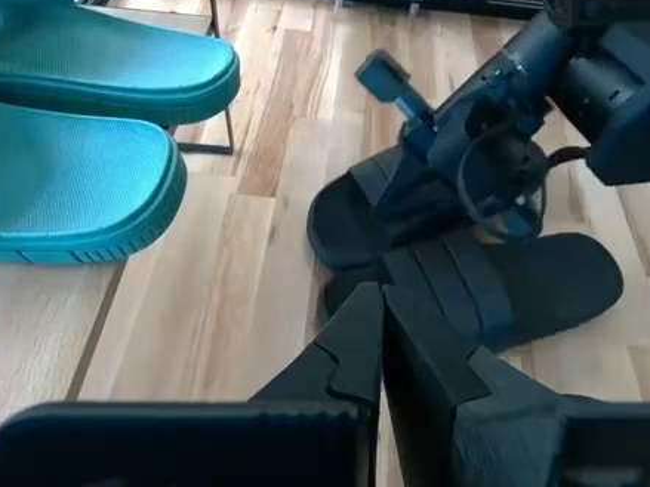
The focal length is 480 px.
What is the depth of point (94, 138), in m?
0.239
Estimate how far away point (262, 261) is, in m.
0.411
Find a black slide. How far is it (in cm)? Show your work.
Position in the image: (514, 293)
Endpoints: (328, 284), (619, 295)
Span in pixels = √((619 − 328)² + (295 − 284)²) = 291 px
Real span ≈ 24.0 cm
Distance from the camera = focal length × real span / span in pixels = 480 × 24.0 / 291 = 39.6 cm
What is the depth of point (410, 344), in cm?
7.6
